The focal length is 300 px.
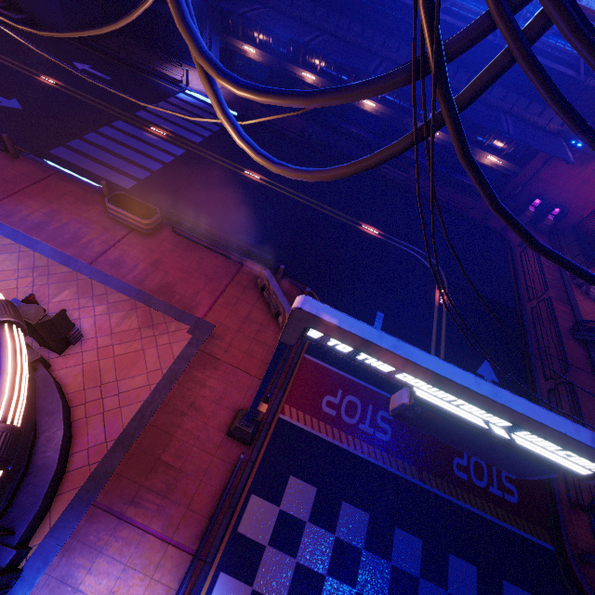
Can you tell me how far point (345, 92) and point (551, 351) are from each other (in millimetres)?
18325

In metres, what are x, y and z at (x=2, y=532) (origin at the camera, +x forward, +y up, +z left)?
(6.23, -4.92, 6.19)

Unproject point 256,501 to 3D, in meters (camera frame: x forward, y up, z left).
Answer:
(8.81, -6.04, 1.23)

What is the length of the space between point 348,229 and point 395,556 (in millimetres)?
14719

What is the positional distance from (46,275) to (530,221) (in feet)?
99.6

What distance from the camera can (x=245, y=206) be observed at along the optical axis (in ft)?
54.2

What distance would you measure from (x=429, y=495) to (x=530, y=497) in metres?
4.25

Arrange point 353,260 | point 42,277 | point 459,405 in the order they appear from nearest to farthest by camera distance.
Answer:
1. point 459,405
2. point 42,277
3. point 353,260

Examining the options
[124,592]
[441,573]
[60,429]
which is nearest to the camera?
[124,592]

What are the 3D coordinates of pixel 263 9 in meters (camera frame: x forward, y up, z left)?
(19.20, 18.57, 2.19)

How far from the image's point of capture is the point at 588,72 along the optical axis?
57.1 ft

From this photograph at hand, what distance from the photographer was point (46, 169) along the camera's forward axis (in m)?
14.1

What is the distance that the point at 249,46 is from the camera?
73.5 feet

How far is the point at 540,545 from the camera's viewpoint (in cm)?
1011

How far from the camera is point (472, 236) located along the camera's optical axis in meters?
20.8

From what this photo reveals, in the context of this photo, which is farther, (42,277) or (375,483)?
(42,277)

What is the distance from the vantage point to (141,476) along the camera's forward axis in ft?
27.3

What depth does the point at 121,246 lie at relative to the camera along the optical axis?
12.6 meters

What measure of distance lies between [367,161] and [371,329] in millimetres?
2420

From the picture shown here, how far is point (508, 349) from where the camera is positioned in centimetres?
1520

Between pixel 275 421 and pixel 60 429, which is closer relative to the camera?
pixel 60 429

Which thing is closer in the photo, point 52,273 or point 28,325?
point 28,325

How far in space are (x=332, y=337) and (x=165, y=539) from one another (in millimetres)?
7729
